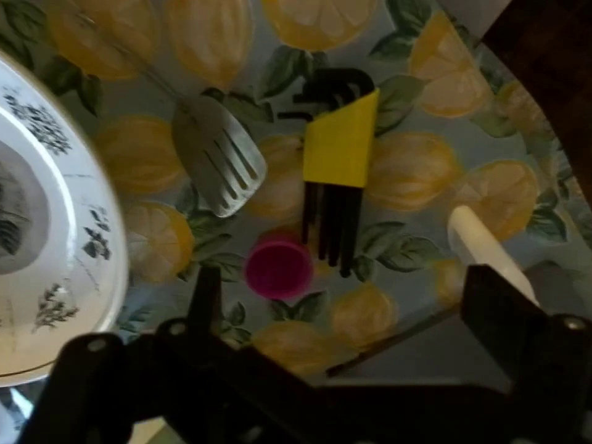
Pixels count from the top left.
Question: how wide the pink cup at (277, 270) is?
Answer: About 5.7 cm across.

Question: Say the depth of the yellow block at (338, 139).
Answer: The yellow block at (338, 139) sits about 34.0 cm away.

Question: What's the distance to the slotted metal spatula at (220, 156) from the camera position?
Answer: I'd estimate 35.9 cm.

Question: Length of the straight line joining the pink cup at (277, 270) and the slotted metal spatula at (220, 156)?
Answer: Looks like 11.2 cm.

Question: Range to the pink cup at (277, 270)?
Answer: About 39.7 cm from the camera.

